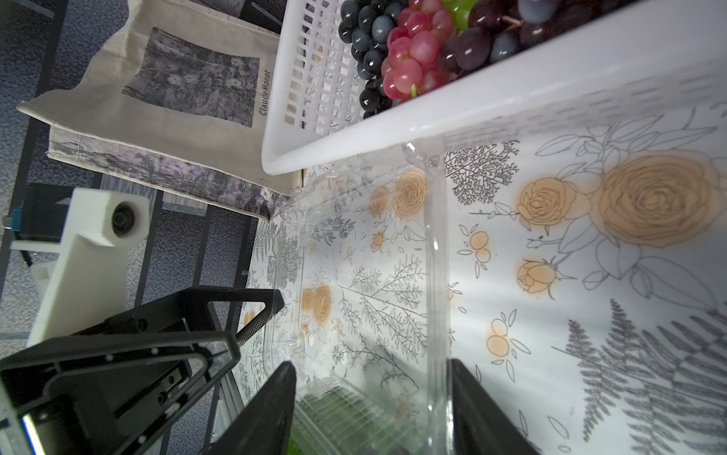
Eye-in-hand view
Please estimate the fingertips' distance from the white perforated basket near (642, 62). Answer in a sentence. -> The gap is 10 centimetres.
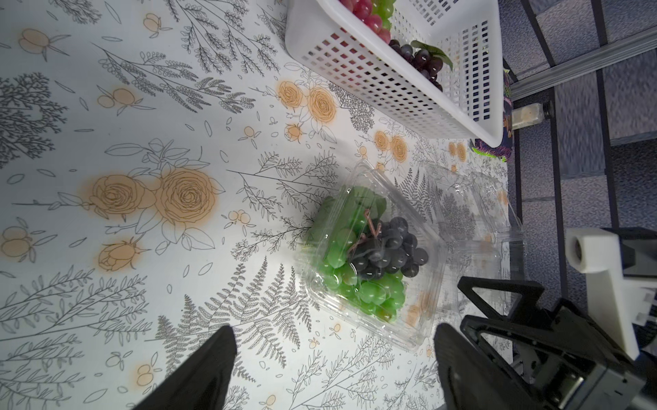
Please estimate the fingertips' distance from the container near (325, 258). Answer in a sentence. -> The gap is 11 centimetres.
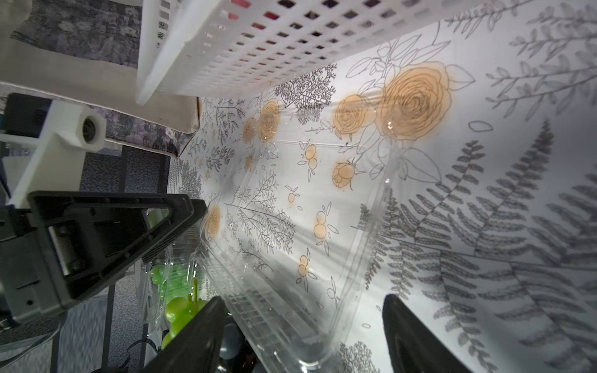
Please estimate the fingertips' distance from the leaf near (461, 78). Answer in a sentence. -> The gap is 13 centimetres.
